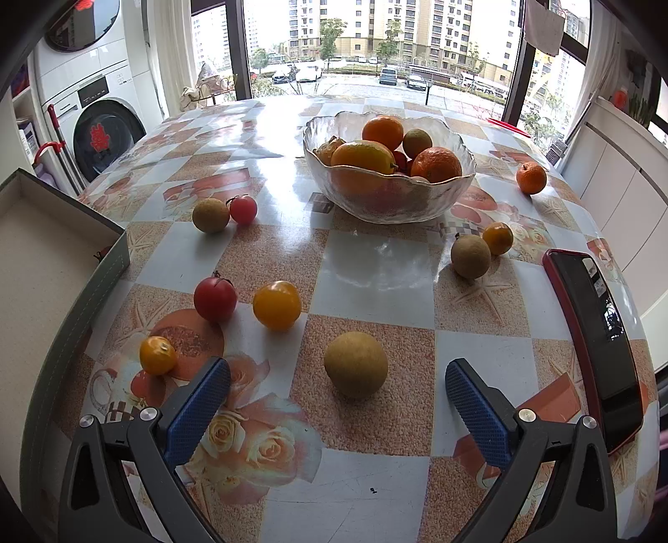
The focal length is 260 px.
Query: The tan round fruit @ <355, 364> width? In cm, please. Leave out the unit.
Result: 2.4
Query: Which object has the greater depth, the small orange fruit @ <158, 354> or the counter @ <375, 267>?
Result: counter
Query: Which is at less depth: the tan round fruit @ <355, 364> or the red tomato @ <215, 298>?
Result: tan round fruit
